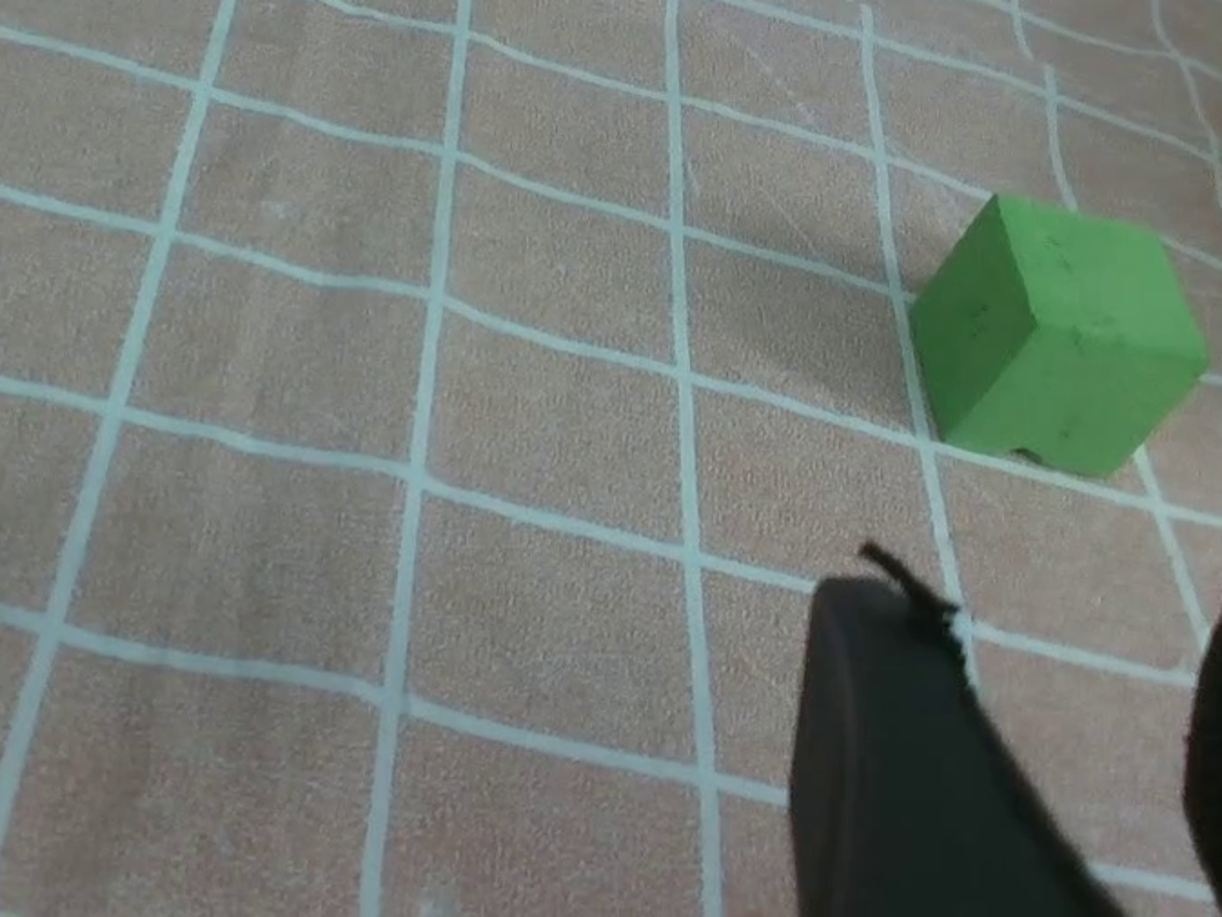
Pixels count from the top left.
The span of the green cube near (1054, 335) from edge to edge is 5.2 centimeters.
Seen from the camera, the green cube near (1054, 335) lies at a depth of 27.5 centimeters.
